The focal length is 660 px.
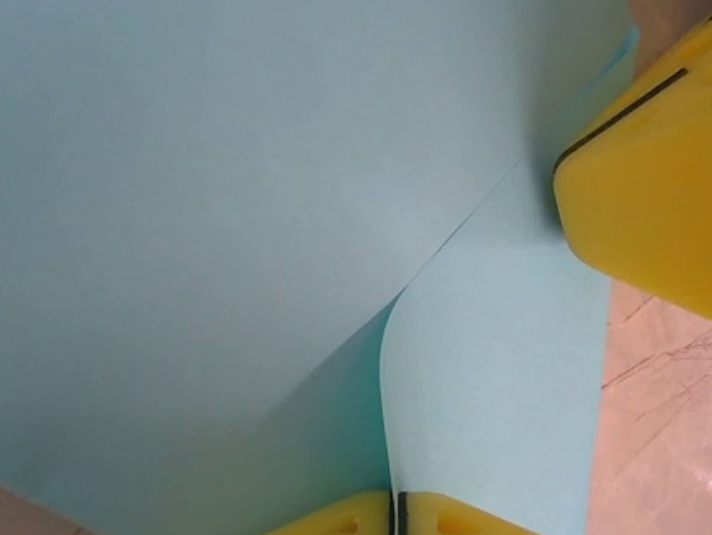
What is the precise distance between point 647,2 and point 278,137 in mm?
64

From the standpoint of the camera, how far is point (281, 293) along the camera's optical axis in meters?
0.08

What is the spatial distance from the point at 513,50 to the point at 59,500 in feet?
0.26

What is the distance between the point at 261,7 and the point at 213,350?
0.04m

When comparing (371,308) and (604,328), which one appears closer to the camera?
(371,308)

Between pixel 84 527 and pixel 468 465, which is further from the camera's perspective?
pixel 468 465

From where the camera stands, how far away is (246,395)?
0.261ft

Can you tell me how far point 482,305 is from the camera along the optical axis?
94 mm

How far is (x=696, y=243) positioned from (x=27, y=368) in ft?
0.25

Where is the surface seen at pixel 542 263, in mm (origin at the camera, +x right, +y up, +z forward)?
(28, 1, 98)

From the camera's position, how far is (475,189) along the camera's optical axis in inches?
3.53

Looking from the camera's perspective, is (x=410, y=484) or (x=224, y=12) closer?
(x=224, y=12)

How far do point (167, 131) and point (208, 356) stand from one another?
0.084ft

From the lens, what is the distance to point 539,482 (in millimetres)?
107

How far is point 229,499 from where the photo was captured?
3.18 inches

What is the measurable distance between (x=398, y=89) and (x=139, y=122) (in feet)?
0.10

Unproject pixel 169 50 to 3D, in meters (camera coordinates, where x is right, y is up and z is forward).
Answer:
(-0.019, 0.022, 0.068)

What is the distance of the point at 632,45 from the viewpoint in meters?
0.10

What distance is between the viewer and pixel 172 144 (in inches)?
2.76

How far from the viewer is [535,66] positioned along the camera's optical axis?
0.09 meters

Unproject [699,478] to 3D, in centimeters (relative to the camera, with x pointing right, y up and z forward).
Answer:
(7.2, -4.5, 13.3)
